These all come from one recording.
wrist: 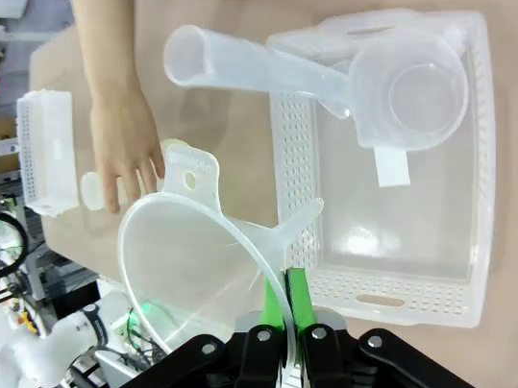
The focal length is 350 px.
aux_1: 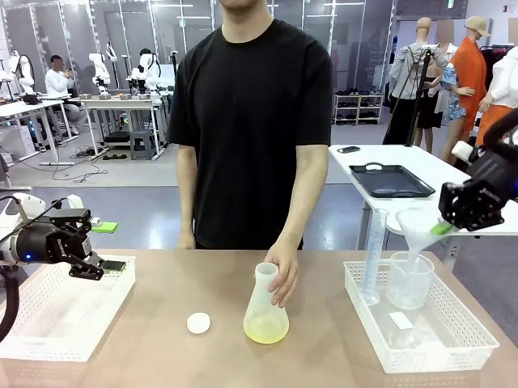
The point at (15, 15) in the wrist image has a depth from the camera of 101 inches.
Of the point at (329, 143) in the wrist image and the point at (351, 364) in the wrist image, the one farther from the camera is the point at (329, 143) in the wrist image.
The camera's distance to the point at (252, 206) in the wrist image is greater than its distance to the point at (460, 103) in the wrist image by 7 inches.
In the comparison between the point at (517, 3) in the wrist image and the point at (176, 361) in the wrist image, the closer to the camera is the point at (176, 361) in the wrist image.
